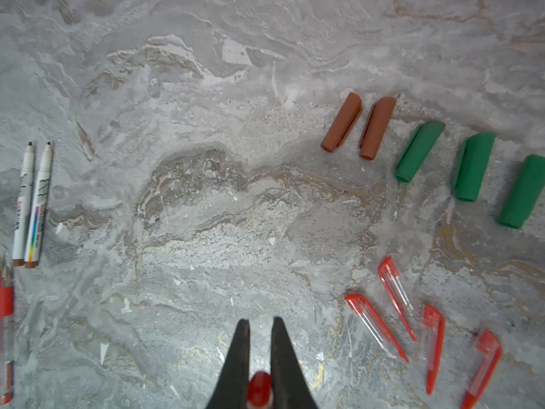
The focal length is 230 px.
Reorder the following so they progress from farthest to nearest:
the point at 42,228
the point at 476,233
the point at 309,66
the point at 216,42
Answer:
the point at 42,228, the point at 216,42, the point at 309,66, the point at 476,233

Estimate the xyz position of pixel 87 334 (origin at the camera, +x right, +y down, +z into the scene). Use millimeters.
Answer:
(-188, 123, 222)

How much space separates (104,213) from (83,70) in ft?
0.535

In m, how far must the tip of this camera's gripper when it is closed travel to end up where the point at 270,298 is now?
0.093

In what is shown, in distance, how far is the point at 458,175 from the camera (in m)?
0.161

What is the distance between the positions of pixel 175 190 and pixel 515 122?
26.3 cm

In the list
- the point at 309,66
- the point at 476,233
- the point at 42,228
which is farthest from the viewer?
the point at 42,228

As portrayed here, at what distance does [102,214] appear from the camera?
0.229 meters

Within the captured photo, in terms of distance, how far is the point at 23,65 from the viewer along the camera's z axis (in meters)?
0.278

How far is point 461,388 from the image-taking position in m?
0.156

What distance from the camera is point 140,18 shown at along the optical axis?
24.0 centimetres

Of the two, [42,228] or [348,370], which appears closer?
[348,370]

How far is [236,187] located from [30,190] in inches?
10.26

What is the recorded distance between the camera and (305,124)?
0.191 m

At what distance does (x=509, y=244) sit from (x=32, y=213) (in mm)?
430

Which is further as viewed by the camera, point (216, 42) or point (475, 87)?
point (216, 42)

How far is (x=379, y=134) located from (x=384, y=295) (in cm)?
10.8

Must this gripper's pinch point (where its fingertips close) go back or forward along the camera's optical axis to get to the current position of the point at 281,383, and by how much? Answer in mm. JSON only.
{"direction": "back", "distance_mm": 32}

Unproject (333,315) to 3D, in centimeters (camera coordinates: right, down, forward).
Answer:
(4.5, 7.8, 17.5)

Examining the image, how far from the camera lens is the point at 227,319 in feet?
0.629

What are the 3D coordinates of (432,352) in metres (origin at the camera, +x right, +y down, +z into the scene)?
(0.107, 0.092, 0.160)

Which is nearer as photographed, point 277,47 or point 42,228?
point 277,47

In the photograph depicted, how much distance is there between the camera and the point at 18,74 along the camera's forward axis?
27.8 centimetres

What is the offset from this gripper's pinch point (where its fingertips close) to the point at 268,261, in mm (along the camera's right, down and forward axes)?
(0, -6, 93)

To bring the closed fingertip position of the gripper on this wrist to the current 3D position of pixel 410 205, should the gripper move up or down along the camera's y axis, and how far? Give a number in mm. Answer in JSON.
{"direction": "up", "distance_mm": 49}

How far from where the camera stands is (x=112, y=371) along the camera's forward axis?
21.2cm

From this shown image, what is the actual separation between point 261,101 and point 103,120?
0.590 feet
